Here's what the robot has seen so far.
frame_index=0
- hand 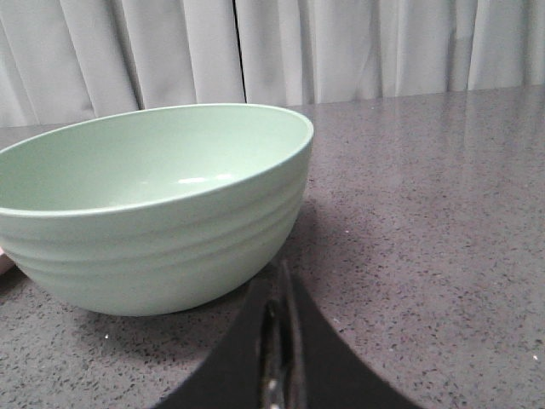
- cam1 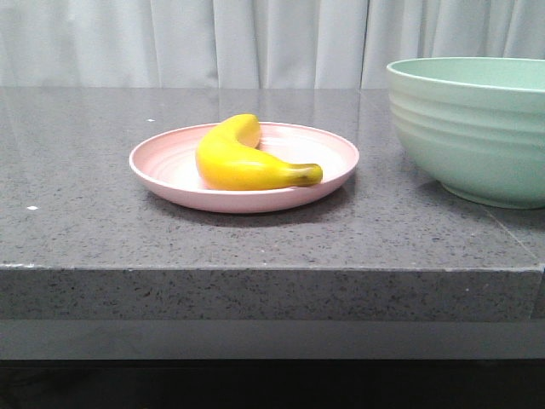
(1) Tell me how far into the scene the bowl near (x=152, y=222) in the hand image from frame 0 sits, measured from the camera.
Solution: 0.174 metres
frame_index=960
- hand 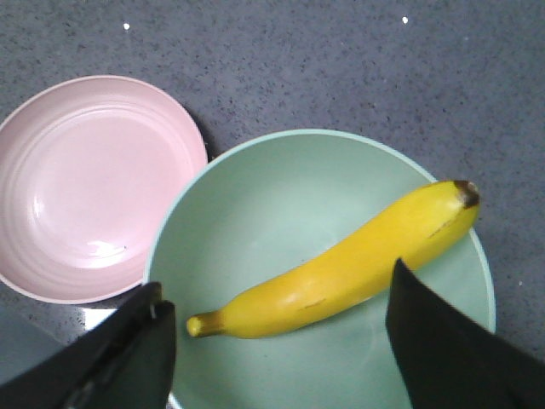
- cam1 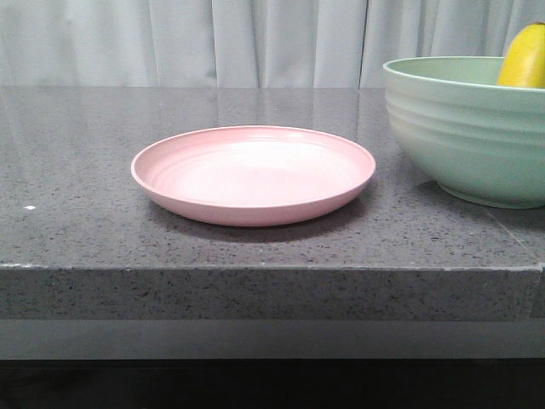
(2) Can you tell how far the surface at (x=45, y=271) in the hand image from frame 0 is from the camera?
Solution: 0.192 metres
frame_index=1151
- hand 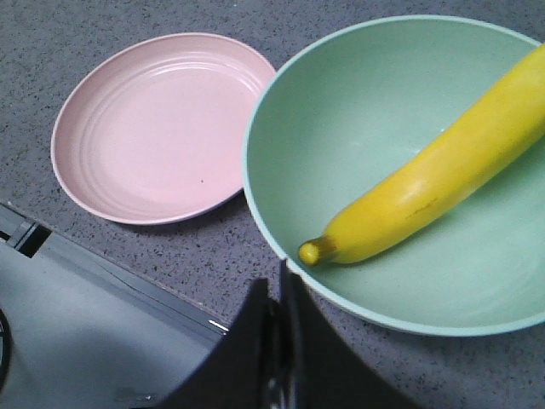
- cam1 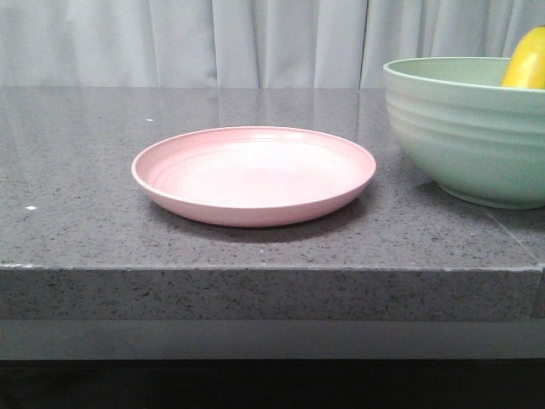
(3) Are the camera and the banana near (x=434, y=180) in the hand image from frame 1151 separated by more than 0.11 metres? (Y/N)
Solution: Y
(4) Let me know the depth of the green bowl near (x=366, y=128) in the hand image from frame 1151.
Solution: 0.313 metres
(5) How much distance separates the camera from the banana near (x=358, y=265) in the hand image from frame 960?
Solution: 0.261 metres
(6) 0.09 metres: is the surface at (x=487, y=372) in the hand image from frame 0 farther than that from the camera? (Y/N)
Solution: Y
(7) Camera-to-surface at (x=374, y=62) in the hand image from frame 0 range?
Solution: 0.724 metres
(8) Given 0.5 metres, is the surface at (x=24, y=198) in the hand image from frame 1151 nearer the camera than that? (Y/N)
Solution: Y
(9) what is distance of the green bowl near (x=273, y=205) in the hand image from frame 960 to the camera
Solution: 0.319 metres
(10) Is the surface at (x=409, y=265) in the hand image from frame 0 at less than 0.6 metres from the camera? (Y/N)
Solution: Y
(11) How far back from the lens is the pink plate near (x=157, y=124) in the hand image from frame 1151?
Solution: 0.377 metres
